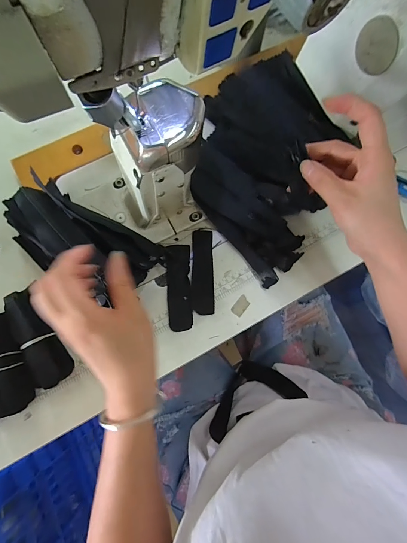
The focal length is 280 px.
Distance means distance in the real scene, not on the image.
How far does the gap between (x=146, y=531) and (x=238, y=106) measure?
50.8 cm

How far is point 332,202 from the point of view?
26.2 centimetres

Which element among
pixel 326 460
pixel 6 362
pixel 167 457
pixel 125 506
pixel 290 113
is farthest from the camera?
pixel 167 457

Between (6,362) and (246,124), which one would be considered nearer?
(6,362)

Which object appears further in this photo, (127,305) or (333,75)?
(333,75)

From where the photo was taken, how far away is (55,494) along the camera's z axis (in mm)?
573

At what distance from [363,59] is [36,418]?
549 millimetres

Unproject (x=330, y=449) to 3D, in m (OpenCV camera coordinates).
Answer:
(0.107, 0.150, 0.235)

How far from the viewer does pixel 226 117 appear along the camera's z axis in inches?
15.38

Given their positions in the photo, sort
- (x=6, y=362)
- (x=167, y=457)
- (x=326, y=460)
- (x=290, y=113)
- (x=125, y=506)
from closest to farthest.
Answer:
(x=326, y=460), (x=125, y=506), (x=6, y=362), (x=290, y=113), (x=167, y=457)

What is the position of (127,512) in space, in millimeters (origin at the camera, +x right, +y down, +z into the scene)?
(-72, 227, 262)

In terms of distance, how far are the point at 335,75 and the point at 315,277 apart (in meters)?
0.246

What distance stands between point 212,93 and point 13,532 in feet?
2.420

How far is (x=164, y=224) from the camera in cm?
37.2

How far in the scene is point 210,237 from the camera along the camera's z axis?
38.2cm

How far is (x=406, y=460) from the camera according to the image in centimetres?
20.2

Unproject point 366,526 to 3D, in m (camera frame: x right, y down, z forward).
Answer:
(0.108, 0.169, 0.184)

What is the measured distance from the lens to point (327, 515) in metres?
0.198

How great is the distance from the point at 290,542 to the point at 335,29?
0.473 metres

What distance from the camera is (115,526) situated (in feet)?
0.847

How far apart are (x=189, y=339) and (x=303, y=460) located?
17.7cm

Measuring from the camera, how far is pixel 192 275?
37.2 centimetres

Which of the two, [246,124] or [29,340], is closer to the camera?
[29,340]
